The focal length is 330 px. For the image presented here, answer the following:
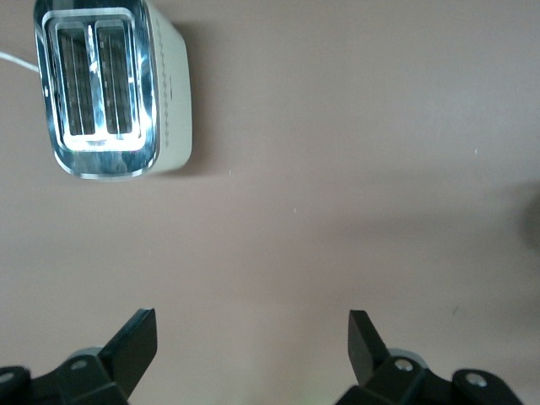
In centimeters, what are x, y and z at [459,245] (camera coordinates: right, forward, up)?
(35.1, 61.1, -7.5)

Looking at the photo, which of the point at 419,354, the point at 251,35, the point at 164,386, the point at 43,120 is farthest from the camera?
the point at 164,386

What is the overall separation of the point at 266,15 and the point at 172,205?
0.38 meters

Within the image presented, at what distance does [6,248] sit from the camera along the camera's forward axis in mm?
657

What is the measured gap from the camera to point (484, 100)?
56.4 cm

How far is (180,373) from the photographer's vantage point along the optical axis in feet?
2.26

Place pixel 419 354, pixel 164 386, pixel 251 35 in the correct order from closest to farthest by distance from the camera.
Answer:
pixel 251 35 → pixel 419 354 → pixel 164 386

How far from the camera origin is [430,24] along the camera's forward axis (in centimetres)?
54.7

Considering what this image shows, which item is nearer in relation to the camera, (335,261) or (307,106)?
(307,106)

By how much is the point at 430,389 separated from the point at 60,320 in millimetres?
784

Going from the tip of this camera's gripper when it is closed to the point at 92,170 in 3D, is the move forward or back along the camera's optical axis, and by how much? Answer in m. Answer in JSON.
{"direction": "forward", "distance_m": 0.280}

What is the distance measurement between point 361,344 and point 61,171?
26.68 inches

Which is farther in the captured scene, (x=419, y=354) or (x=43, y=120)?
(x=419, y=354)

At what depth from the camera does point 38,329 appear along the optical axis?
0.69 meters

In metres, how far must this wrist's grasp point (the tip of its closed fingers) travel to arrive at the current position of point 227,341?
0.56

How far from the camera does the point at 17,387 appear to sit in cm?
9.4

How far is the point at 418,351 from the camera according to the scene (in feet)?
2.14

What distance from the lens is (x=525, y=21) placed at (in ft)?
1.77

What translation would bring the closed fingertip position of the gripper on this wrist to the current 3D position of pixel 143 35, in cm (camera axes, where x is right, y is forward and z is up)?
(-15.3, 24.4, 27.8)

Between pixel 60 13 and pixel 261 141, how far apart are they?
0.33 meters

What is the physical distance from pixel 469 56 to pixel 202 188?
1.717ft

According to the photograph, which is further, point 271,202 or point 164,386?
point 164,386

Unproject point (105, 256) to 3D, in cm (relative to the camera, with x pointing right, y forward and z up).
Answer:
(-33.4, 65.1, -10.2)

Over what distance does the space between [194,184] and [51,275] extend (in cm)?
36.0

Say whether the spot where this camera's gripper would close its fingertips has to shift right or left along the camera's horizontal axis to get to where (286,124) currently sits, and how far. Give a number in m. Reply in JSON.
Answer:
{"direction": "right", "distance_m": 0.035}

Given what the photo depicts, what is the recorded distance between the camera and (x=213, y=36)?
0.57 m

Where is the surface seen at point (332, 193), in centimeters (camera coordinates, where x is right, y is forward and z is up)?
(11.1, 60.6, 2.3)
